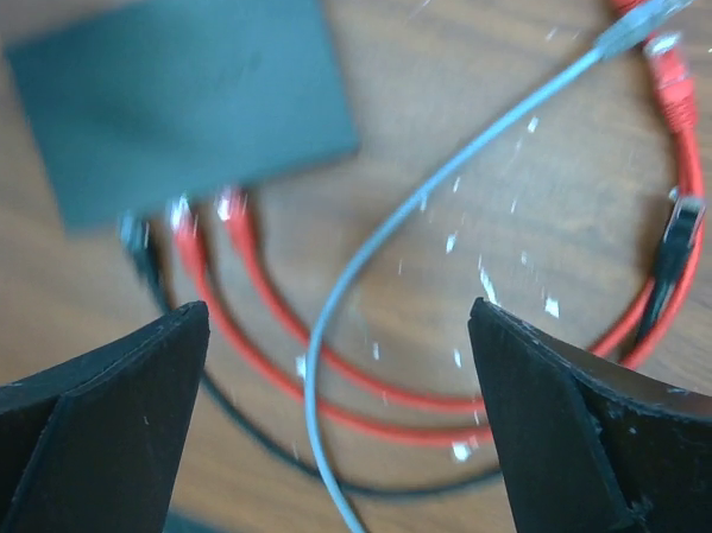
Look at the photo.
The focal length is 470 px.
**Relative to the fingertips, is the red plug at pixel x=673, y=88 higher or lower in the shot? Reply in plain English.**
The red plug at pixel x=673, y=88 is higher in the shot.

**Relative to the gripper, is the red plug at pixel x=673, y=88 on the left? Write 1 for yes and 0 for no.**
0

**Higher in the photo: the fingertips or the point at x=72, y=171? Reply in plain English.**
In the photo, the point at x=72, y=171 appears higher than the fingertips.

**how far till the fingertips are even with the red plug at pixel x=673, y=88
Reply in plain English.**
Approximately 4.6 in.

